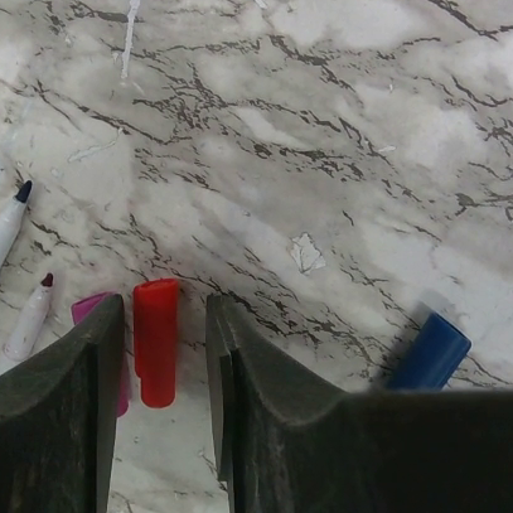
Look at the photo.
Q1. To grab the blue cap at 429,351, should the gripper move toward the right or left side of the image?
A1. right

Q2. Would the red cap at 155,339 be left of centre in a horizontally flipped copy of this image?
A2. no

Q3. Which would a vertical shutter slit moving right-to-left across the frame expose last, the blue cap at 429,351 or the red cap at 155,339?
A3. the red cap

